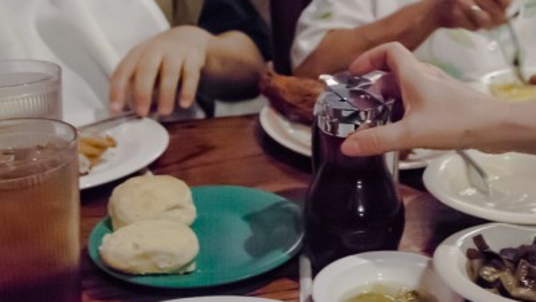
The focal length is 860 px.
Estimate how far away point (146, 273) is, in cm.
64.2
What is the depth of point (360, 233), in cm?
65.3
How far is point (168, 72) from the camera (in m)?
0.982
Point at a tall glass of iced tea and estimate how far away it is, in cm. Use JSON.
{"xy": [15, 229], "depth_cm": 56.7}
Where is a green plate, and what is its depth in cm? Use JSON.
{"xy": [224, 237], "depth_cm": 70.8}
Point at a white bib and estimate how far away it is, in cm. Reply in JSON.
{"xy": [20, 11], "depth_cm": 112.9}
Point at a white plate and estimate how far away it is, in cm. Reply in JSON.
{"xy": [106, 170], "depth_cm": 81.3}
